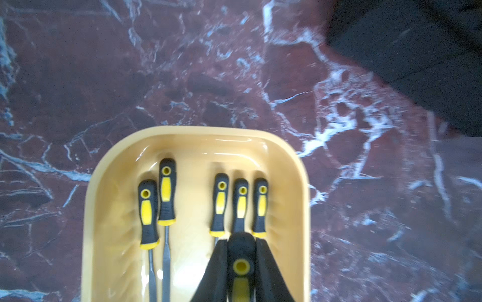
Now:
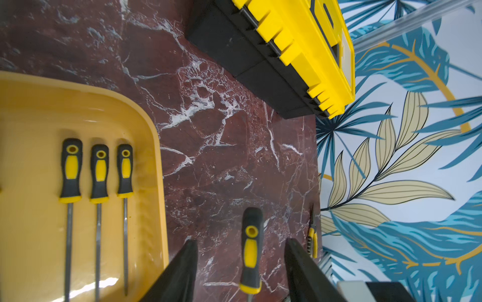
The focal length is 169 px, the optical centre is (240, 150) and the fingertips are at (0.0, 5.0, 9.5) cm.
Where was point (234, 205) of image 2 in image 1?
[372, 261]
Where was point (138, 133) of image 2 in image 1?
[276, 168]
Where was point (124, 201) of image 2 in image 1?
[258, 240]
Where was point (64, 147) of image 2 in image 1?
[216, 183]
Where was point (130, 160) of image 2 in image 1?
[266, 197]
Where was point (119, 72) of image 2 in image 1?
[259, 99]
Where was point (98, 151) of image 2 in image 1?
[241, 187]
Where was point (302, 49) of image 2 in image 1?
out of view
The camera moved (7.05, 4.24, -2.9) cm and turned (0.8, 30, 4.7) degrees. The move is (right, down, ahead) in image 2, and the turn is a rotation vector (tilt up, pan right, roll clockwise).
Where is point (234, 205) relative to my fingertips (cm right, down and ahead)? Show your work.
Match in image 1: (372, 261)
Lens distortion: small
Corrected for the turn = (372, 261) rotated by (-0.8, -30, -4.7) degrees = (271, 234)
Parallax in x = 271 - 234 = 37 px
Pixels from centre = 271 - 240 = 31 px
Depth = (focal length · move right - pixels from centre · move ahead) / parallax = (169 · 7.05 - 31 · (-2.9)) / 37 = (1191.45 - (-89.9)) / 37 = 1281.35 / 37 = 34.6 cm
Right of the camera ≈ -1.4 cm
Down from the camera ≈ 10.5 cm
Offset = (right, down, depth) - fingertips = (-1.4, 10.5, 34.6) - (0.0, 5.0, 9.5) = (-1.4, 5.5, 25.1) cm
Between the fingers? no
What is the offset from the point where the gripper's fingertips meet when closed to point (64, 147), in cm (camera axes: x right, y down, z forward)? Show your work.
Match in image 1: (216, 183)
Lens distortion: small
Corrected for the turn = (216, 183) rotated by (-0.8, -30, -4.7) degrees = (112, 201)
Parallax in y = 201 - 147 = 54 px
Pixels from centre = 201 - 150 = 51 px
Depth = (focal length · move down - pixels from centre · move ahead) / parallax = (169 · 4.24 - 51 · (-2.9)) / 54 = (716.56 - (-147.9)) / 54 = 864.46 / 54 = 16.0 cm
Right of the camera ≈ -16.8 cm
Down from the camera ≈ -0.2 cm
Offset = (right, down, depth) - fingertips = (-16.8, -0.2, 16.0) - (0.0, 5.0, 9.5) = (-16.8, -5.2, 6.5) cm
Between the fingers? no
